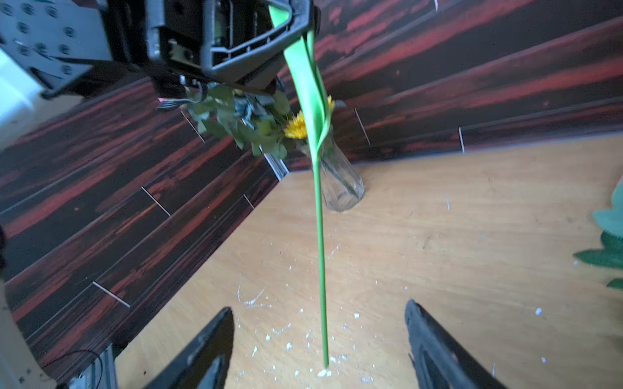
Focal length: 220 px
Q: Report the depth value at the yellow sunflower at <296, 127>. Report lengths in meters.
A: 0.453
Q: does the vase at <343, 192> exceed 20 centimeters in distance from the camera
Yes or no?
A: Yes
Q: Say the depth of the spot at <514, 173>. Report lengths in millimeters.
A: 380
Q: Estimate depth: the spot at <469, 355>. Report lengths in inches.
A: 2.5
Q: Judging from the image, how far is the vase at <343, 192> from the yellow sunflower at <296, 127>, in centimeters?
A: 17.6
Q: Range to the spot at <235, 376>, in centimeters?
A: 34.5
